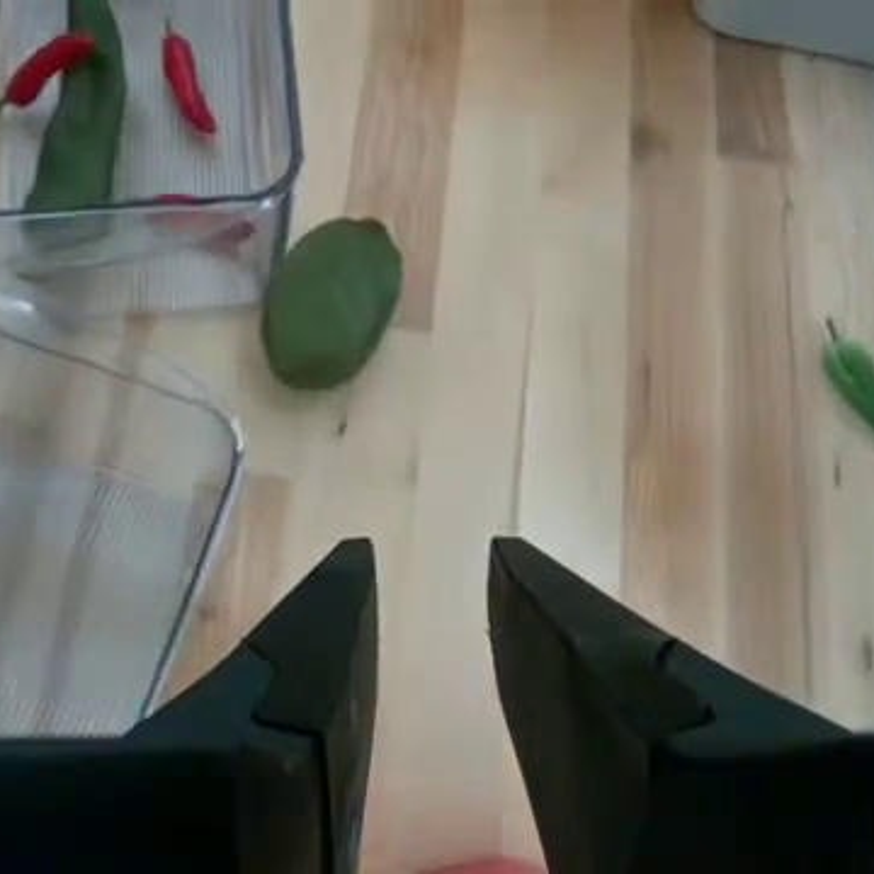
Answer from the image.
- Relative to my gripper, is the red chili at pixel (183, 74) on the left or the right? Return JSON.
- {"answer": "left"}
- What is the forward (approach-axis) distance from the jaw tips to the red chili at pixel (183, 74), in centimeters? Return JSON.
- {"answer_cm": 31.6}
